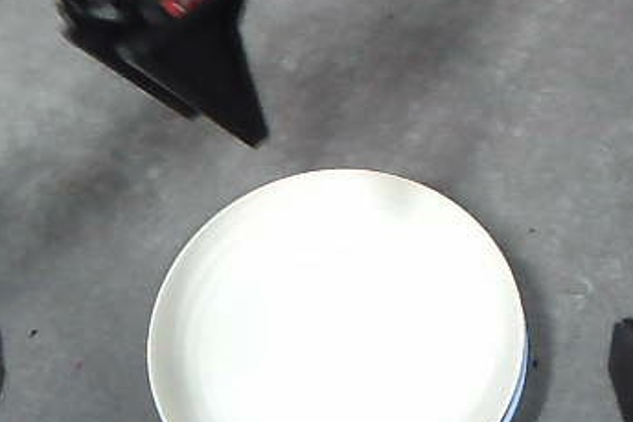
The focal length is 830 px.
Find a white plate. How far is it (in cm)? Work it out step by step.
Pixel: (337, 343)
Edge pixels: (151, 387), (522, 309)
Size in the image = √((522 - 151)² + (387 - 309)²) = 379 px
True size ≈ 20.3 cm
Distance = focal length × true size / size in the image = 830 × 20.3 / 379 = 44.5 cm
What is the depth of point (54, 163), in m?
0.61
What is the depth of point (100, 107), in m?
0.64
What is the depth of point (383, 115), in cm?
58.5
